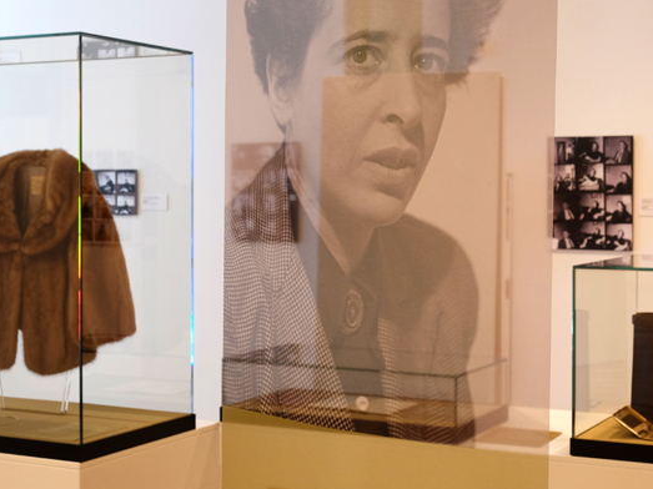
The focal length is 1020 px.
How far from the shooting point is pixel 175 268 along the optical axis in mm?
2468

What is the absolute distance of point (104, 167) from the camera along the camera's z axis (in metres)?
2.26

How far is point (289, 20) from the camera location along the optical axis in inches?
66.2

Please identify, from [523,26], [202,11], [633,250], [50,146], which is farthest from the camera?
[202,11]

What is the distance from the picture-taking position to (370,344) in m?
1.62

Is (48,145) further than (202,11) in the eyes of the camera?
No

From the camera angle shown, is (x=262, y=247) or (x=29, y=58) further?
(x=29, y=58)

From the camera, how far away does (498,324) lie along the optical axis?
1.45m

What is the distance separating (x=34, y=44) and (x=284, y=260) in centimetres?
88

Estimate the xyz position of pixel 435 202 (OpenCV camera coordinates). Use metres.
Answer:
(0.16, -0.06, 1.50)

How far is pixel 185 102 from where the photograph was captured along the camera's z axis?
249cm

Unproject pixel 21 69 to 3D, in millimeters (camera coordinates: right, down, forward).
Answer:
(-675, -390, 2277)

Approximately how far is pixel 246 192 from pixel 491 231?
519 millimetres

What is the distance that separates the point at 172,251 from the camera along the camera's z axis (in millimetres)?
2457

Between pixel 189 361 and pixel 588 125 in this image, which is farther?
pixel 588 125

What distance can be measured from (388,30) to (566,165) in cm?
380

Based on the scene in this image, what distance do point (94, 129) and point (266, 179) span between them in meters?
0.64

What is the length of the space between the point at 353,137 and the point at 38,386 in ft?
3.73

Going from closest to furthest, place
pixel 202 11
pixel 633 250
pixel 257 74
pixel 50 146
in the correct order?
pixel 257 74
pixel 50 146
pixel 633 250
pixel 202 11

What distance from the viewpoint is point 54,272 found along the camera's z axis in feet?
7.51

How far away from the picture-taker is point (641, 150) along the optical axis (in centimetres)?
496

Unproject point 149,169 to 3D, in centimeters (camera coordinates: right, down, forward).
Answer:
(-41, -18, 236)

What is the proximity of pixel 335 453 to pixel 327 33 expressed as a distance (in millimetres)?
688
